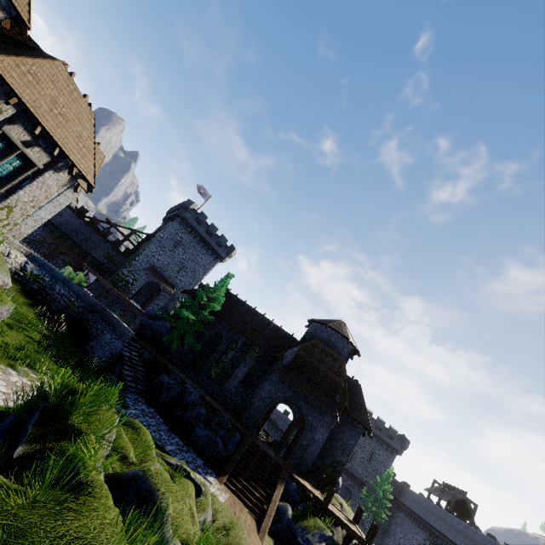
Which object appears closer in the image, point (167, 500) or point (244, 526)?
point (167, 500)

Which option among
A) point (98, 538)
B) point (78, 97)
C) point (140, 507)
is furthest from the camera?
point (78, 97)

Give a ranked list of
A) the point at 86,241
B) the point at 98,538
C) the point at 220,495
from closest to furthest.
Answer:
the point at 98,538 < the point at 220,495 < the point at 86,241

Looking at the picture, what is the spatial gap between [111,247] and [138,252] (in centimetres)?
348

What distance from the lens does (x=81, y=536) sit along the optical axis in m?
3.49

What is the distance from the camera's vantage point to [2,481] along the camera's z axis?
367 cm

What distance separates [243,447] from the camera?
17.3 meters

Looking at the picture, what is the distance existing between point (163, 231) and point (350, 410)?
114 ft

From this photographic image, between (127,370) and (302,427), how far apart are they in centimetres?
1353

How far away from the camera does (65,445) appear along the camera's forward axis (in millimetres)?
5199

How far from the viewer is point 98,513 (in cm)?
400

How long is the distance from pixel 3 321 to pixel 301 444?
1994 centimetres

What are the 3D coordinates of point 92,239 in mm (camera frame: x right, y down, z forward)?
(-25012, -4553, 37844)

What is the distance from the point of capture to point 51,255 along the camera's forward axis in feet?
108

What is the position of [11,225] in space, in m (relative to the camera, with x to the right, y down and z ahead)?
(-14.17, -2.57, 14.80)

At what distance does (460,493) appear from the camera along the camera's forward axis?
38875mm

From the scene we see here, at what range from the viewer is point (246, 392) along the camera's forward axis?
24844 millimetres

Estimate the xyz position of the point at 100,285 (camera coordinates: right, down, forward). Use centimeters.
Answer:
(-2316, 178, 3678)

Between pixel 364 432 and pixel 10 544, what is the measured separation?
26.6 metres

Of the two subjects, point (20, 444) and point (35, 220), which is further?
point (35, 220)

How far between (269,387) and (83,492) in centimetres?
1890

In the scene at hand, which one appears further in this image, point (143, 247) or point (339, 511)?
point (143, 247)

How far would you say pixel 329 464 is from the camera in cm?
2255
